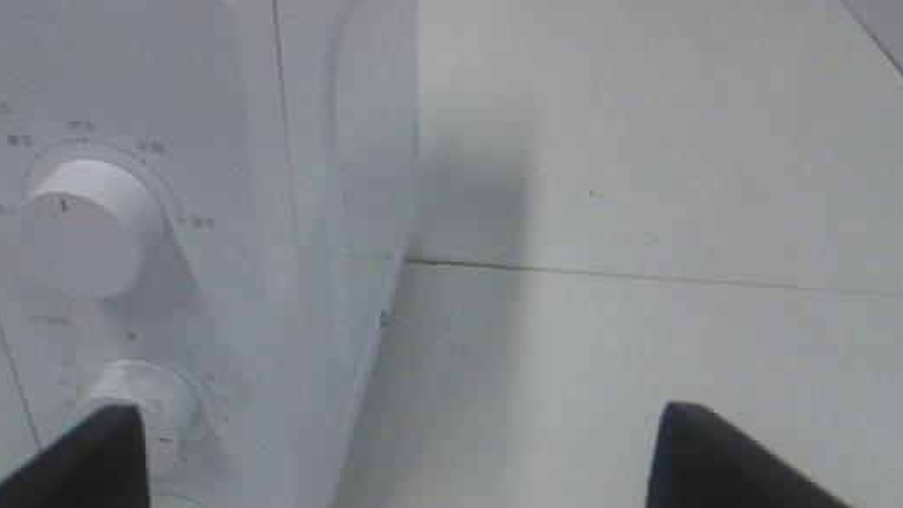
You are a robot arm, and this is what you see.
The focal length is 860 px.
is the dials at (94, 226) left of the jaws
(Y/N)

Y

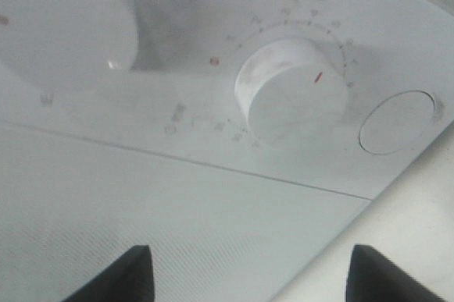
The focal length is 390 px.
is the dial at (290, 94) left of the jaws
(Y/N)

N

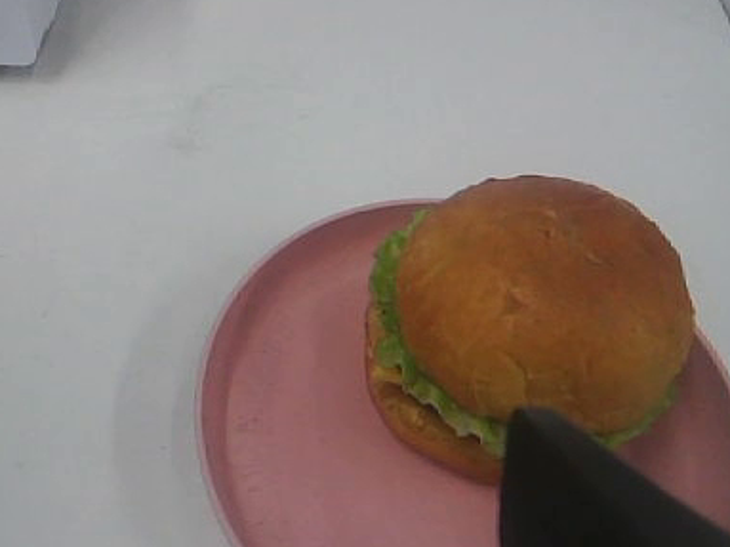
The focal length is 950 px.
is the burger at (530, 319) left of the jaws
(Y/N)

N

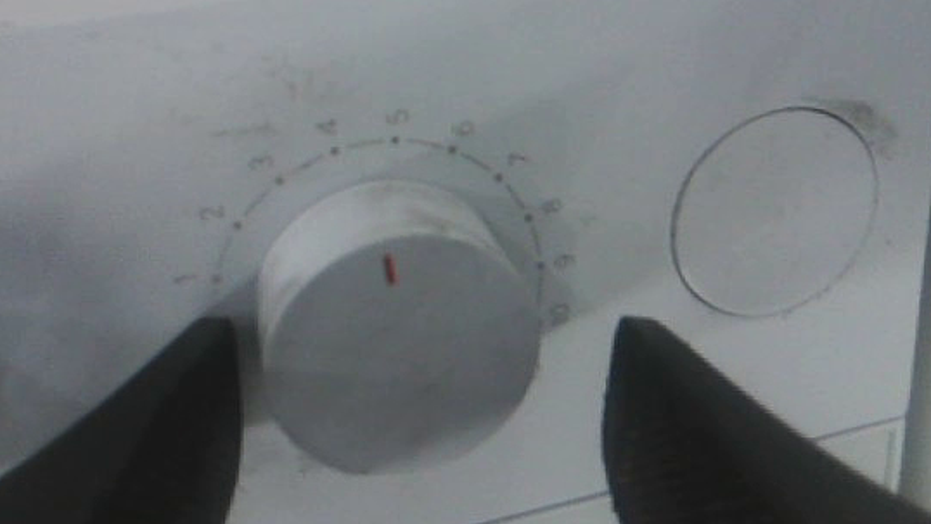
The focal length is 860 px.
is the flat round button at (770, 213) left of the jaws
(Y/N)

N

